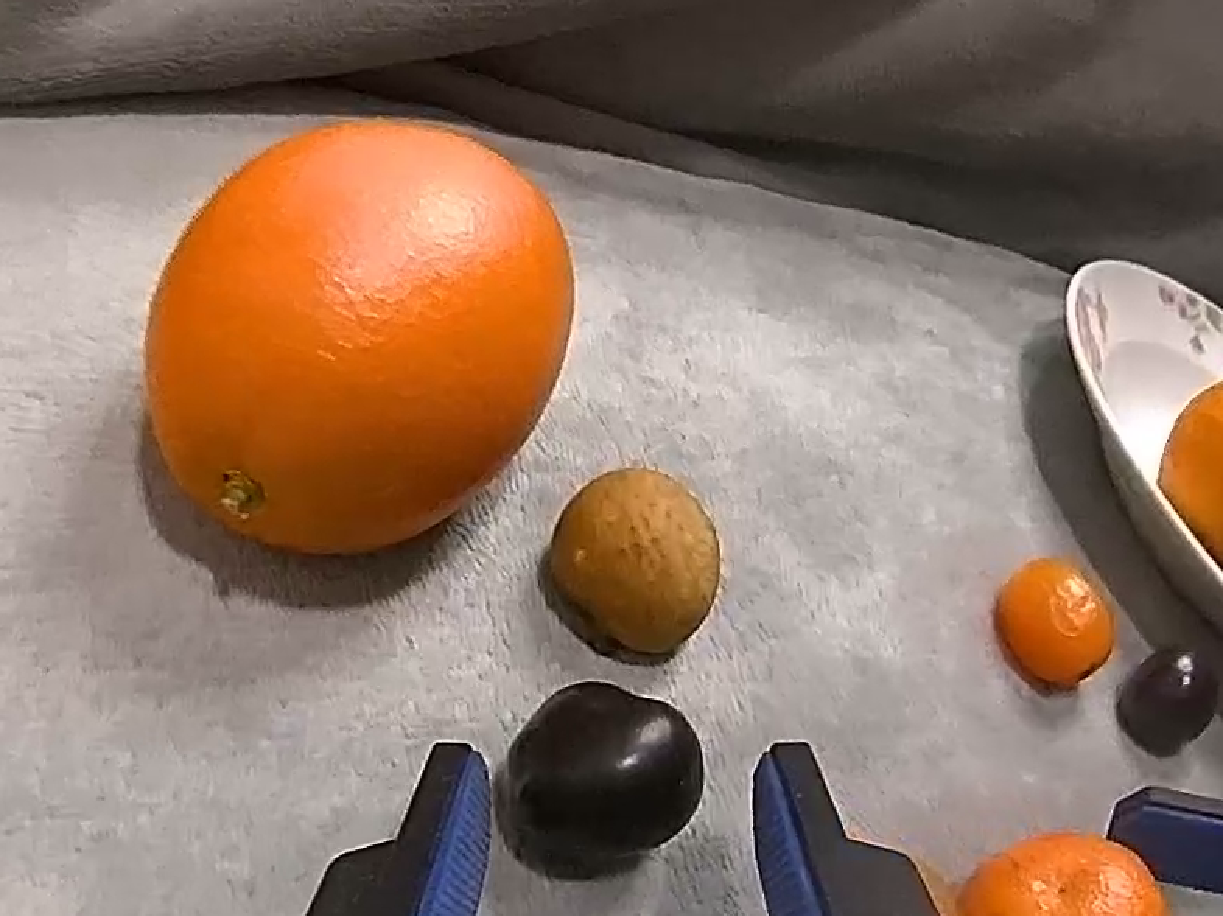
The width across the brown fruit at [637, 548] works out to 3 cm.
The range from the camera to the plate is 29 cm.
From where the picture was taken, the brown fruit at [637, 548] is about 15 cm away.
